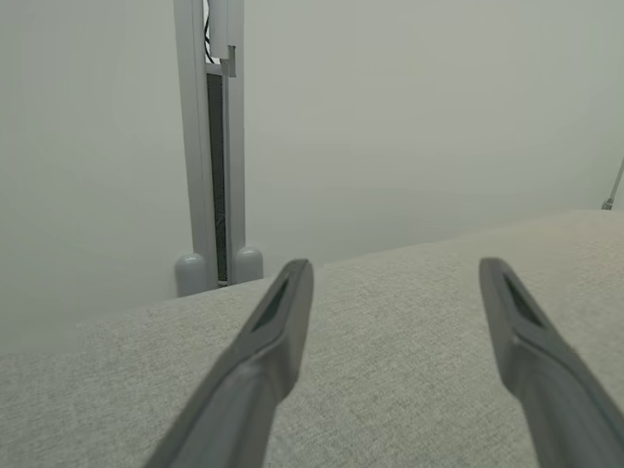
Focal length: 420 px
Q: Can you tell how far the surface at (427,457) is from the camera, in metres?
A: 0.162 metres
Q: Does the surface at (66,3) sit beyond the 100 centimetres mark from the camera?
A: nope
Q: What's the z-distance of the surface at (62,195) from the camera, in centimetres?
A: 52.0 centimetres
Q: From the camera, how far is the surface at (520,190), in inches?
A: 34.0 inches
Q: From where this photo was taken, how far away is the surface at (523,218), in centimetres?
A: 90.4 centimetres
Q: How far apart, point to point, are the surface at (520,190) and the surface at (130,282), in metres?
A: 0.753 metres
